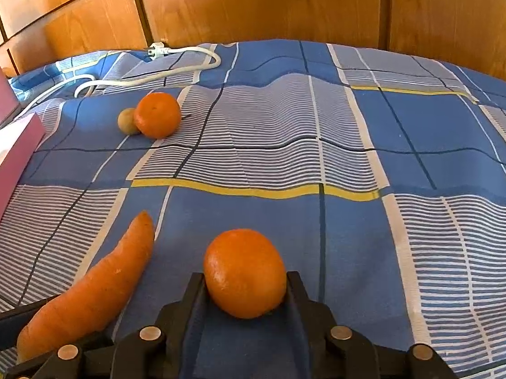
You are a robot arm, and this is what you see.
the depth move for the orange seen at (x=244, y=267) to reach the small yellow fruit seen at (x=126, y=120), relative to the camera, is farther
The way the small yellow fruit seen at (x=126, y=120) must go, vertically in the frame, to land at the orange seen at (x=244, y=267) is down.
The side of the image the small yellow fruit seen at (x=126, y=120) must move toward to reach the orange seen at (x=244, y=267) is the right.
